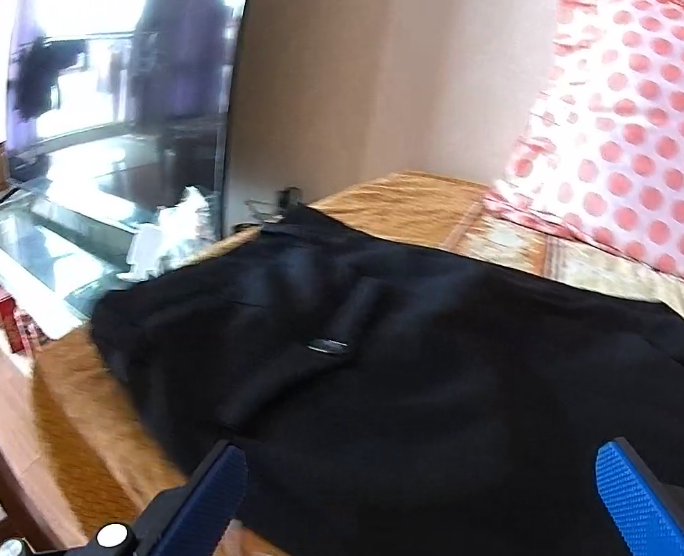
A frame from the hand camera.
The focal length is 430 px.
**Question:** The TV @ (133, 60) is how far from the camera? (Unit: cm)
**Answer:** Roughly 69.2 cm.

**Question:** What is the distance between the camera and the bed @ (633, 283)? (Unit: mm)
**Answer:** It's about 371 mm away.

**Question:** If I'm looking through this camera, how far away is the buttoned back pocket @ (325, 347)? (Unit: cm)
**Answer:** The depth is 19.3 cm.

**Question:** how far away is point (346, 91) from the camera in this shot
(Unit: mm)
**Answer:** 701 mm, roughly.

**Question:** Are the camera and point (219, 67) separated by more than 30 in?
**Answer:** No

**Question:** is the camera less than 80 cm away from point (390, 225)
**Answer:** Yes

